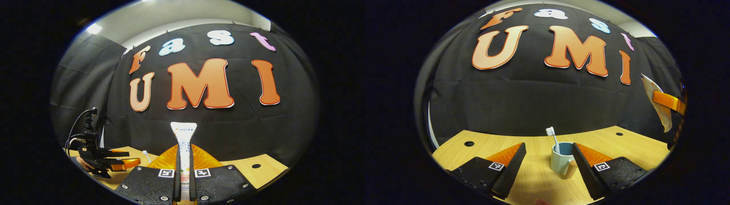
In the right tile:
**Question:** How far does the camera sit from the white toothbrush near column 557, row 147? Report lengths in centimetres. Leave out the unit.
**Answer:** 22

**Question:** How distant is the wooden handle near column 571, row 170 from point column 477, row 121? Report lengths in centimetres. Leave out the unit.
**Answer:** 50

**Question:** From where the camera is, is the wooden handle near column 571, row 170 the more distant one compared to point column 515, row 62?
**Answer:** no

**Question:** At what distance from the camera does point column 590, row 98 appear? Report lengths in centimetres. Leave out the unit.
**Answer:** 46

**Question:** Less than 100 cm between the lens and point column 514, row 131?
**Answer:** yes

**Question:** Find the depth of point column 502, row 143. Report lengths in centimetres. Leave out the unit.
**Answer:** 36

